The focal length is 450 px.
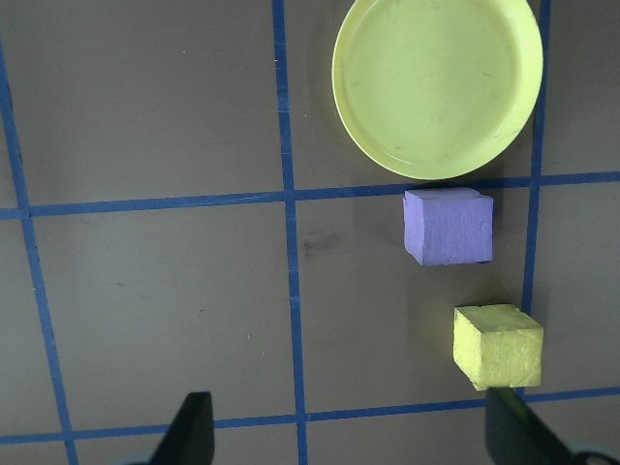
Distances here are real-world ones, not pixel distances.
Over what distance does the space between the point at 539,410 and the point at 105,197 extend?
51.0 cm

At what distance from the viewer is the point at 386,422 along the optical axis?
0.492 meters

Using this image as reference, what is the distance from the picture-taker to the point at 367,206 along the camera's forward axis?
432 millimetres

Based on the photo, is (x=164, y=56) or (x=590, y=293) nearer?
(x=164, y=56)

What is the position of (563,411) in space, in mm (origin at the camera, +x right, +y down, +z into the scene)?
(281, 202, 503)

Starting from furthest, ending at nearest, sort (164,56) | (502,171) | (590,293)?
(590,293), (502,171), (164,56)

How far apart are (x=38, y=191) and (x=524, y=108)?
449 mm

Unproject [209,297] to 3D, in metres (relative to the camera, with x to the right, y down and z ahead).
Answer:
(-0.103, 0.066, 0.445)

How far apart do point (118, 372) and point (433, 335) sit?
0.328m

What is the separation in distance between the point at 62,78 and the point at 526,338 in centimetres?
47.3

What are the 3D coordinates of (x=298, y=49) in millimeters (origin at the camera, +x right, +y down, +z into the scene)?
(-13, -160, 394)

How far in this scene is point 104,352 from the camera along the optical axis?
1.484 feet

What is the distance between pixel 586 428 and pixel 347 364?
0.961 feet

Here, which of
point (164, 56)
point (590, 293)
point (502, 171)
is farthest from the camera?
point (590, 293)

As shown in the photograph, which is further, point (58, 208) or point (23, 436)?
point (23, 436)

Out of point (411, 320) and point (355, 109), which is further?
point (411, 320)

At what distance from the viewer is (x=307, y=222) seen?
432 millimetres

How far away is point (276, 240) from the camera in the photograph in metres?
0.435

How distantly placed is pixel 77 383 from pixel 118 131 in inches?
10.27

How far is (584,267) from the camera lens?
0.462m

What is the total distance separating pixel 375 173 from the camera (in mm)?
425

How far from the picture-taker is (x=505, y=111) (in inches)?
16.05

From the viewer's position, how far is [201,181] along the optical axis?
41.7 cm
